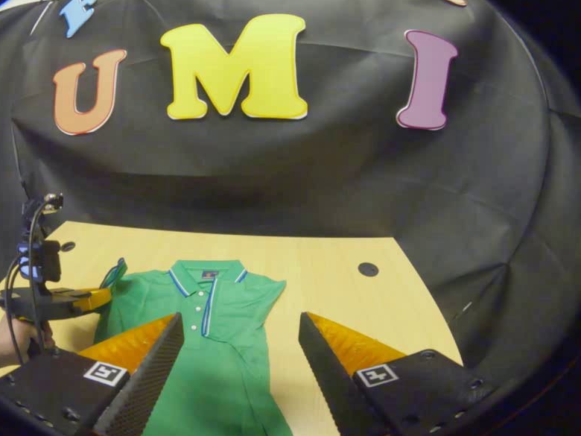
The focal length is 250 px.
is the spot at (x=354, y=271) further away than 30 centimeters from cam yes
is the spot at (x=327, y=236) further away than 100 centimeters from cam no
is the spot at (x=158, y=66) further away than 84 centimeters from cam no
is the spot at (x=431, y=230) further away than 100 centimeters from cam no
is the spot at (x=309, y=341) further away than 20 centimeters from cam no
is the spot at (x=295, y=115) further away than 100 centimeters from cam no
